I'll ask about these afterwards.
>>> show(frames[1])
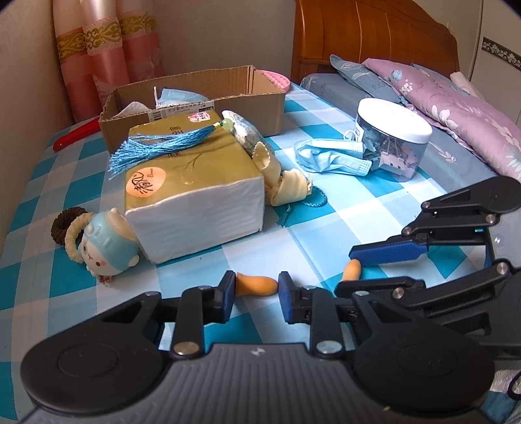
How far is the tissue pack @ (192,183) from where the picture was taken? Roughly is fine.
It's about 0.15 m away.
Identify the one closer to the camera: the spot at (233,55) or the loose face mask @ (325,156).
Closer: the loose face mask @ (325,156)
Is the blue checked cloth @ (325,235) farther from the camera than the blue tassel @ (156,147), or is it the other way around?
The blue checked cloth is farther.
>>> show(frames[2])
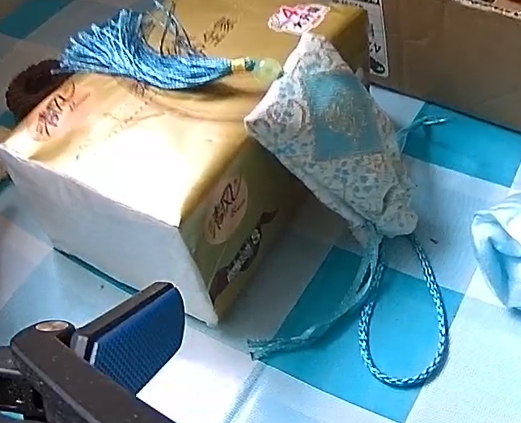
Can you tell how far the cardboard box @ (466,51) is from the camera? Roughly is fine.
The cardboard box @ (466,51) sits about 0.24 m away.
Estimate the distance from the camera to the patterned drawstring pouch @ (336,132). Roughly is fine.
Close to 0.20 m.
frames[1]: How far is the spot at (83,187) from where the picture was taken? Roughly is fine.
Maybe 0.24 m.
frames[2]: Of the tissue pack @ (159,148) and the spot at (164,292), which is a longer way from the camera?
Farther: the tissue pack @ (159,148)
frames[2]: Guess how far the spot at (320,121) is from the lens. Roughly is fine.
Its depth is about 0.20 m.
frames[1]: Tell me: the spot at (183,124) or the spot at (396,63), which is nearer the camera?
The spot at (183,124) sits closer.
